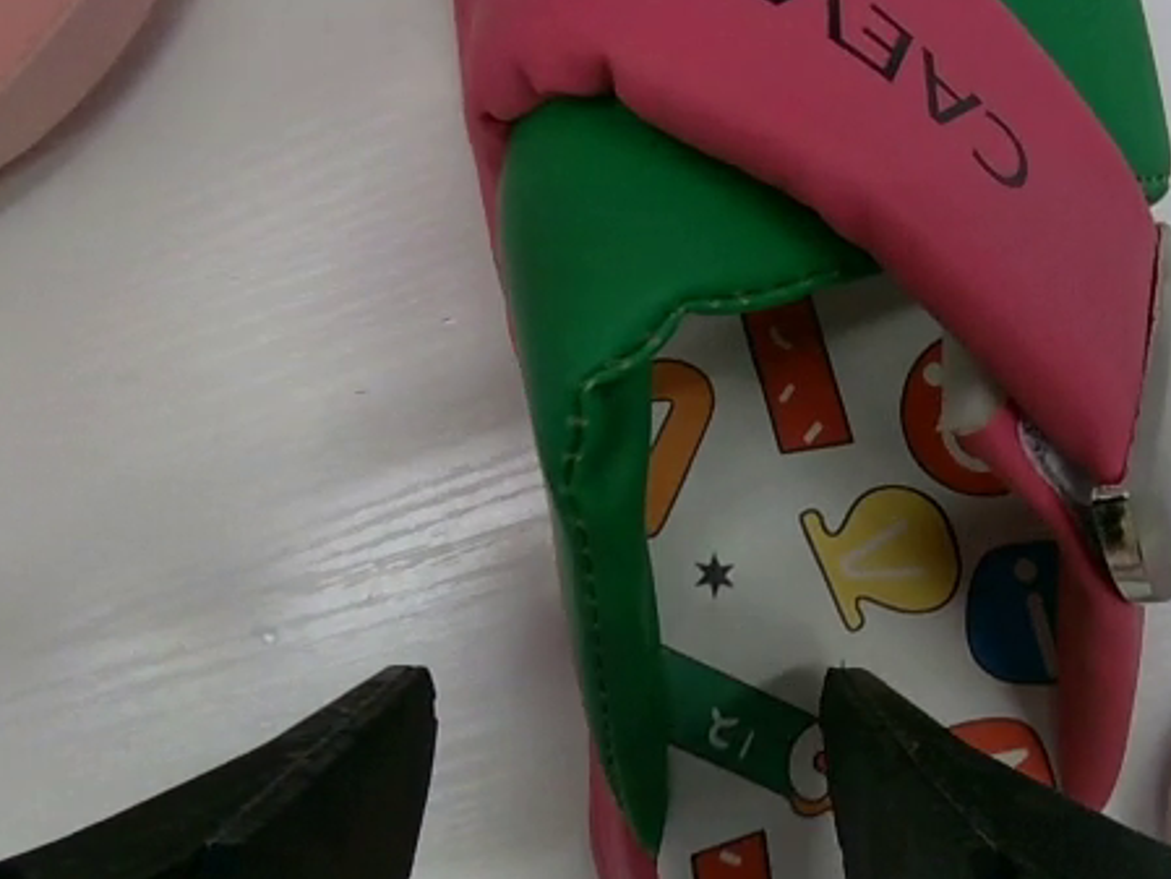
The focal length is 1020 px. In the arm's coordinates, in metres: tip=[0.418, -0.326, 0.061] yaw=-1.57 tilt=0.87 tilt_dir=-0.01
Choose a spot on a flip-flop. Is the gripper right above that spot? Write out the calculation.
Flip-flop: pixel (723, 129)
Going straight down, the gripper lands at: (624, 686)
Gap right in the picture ≈ 0.011 m
Gap up in the picture ≈ 0.059 m
Picture right, in the arm's axes = (cos(yaw), sin(yaw)) = (cos(-1.57), sin(-1.57)) = (0.001, -1.000)
Picture up, in the arm's axes = (-sin(yaw), cos(yaw)) = (1.000, 0.001)
Move = gap right × picture right + gap up × picture up = 0.011 × (0.001, -1.000) + 0.059 × (1.000, 0.001) = (0.059, -0.011) m
Goal = tip + move = (0.418, -0.326) + (0.059, -0.011) = (0.477, -0.337) m
Length of the move = √(0.059² + (-0.011)²) = 0.060 m
Lined up (within 0.02 m)? 0.060 ≥ 0.02, so no
